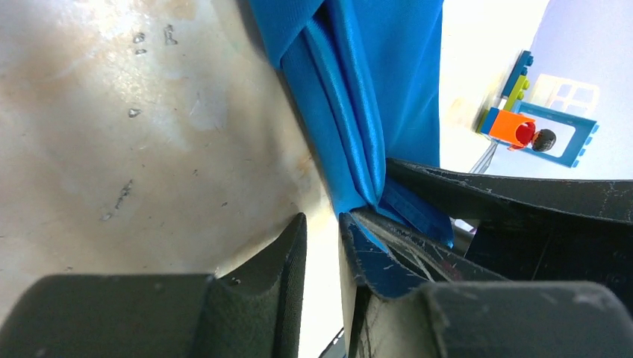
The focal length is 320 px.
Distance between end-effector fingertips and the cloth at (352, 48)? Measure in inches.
3.0
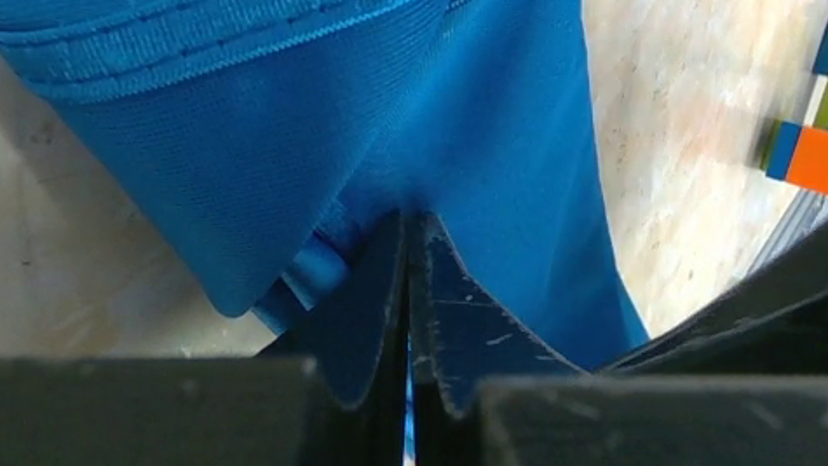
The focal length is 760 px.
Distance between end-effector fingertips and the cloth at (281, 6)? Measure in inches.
2.9
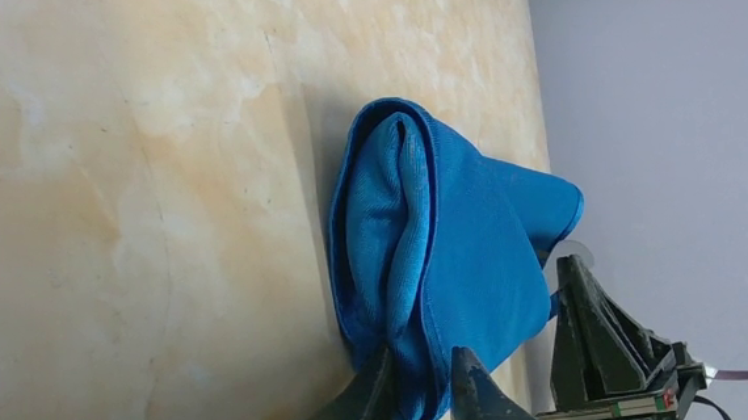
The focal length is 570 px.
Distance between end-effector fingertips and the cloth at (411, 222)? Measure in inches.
1.4
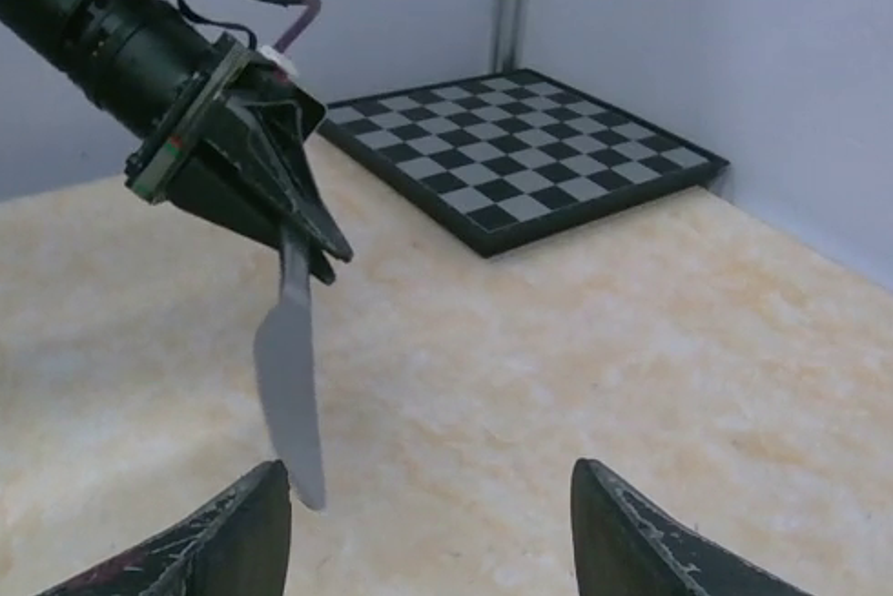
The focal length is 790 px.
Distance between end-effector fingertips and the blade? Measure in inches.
7.1
